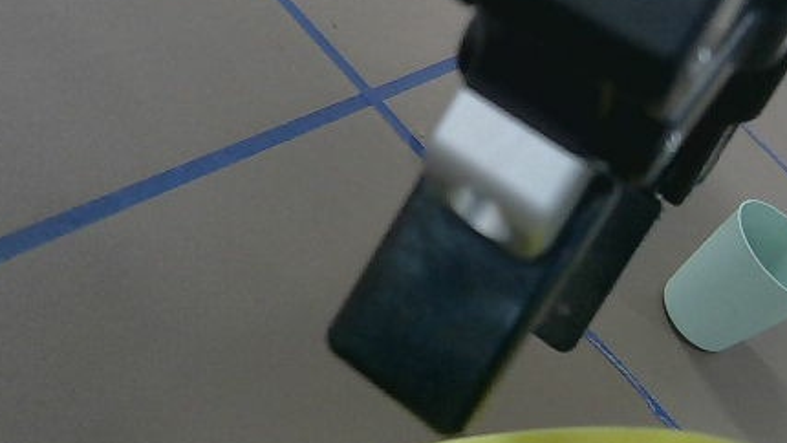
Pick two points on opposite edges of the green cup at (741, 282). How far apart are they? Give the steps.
Real span ≈ 6.7 cm
Edge pixels: (702, 243), (780, 321)
Apparent span = sqrt((780 - 702)^2 + (321 - 243)^2) = 110 px
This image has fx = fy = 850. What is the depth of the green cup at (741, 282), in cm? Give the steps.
Distance = focal length * real span / apparent span = 850 * 6.7 / 110 = 51.8 cm
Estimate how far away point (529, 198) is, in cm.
8.9
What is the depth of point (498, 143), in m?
0.090
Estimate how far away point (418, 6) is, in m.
0.632
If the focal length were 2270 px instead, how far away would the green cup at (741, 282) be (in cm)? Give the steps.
Distance = focal length * real span / apparent span = 2270 * 6.7 / 110 = 138.3 cm
